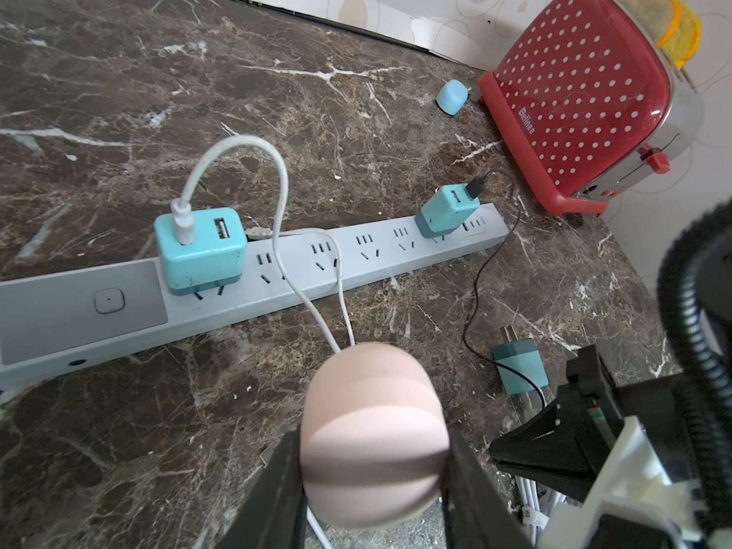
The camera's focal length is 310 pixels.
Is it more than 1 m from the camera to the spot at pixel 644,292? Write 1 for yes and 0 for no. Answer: 0
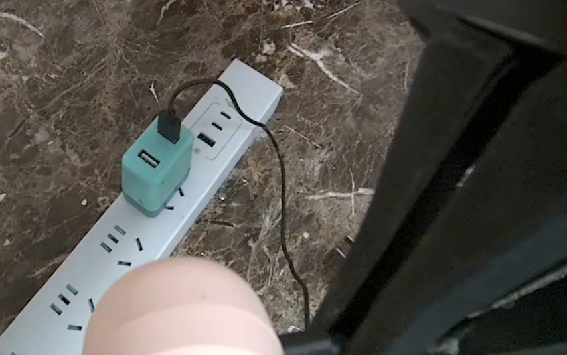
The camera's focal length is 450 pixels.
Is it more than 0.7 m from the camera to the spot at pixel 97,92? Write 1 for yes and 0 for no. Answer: 0
